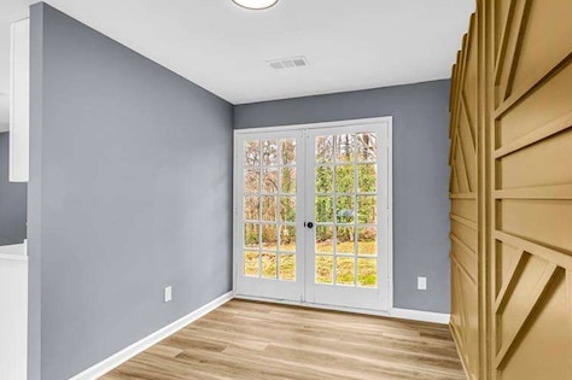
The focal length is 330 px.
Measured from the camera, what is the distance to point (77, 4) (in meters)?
2.09

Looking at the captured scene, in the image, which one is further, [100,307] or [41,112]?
[100,307]

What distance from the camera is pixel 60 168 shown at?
215 cm

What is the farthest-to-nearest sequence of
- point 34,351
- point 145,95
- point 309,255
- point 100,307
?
1. point 309,255
2. point 145,95
3. point 100,307
4. point 34,351

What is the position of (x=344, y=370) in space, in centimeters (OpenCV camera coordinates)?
(44, 137, 249)

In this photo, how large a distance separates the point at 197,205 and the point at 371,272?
2065 mm

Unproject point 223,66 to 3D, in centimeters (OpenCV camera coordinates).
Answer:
(-59, -116, 312)

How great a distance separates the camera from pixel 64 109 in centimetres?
218

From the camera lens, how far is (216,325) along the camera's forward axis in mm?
3366

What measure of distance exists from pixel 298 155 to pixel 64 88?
8.06 ft

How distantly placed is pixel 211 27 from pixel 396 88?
215cm

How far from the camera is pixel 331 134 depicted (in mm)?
3891

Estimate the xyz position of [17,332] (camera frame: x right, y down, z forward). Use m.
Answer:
(-1.72, 0.91, 2.10)

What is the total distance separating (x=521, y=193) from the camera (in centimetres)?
131

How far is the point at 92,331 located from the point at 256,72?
2.61 m

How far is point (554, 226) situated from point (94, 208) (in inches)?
103

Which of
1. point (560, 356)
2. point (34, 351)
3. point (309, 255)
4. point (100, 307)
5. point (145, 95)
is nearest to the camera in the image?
point (560, 356)

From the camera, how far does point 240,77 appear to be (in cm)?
341

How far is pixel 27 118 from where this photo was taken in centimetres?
217

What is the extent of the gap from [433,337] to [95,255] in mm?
2978

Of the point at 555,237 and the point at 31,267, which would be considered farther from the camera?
the point at 31,267

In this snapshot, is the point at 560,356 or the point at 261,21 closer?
the point at 560,356

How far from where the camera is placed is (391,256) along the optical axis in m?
3.60
